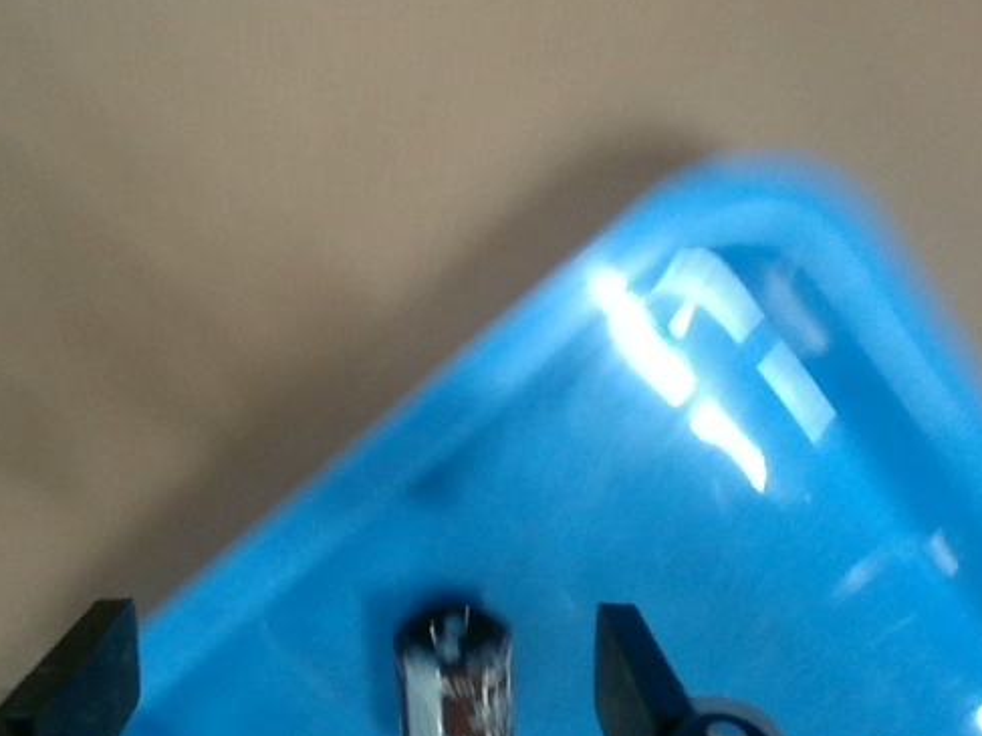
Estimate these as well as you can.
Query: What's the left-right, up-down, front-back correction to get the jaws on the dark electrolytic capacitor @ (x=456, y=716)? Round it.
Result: 1 in right, 1 in down and 1 in forward from the fingertips.
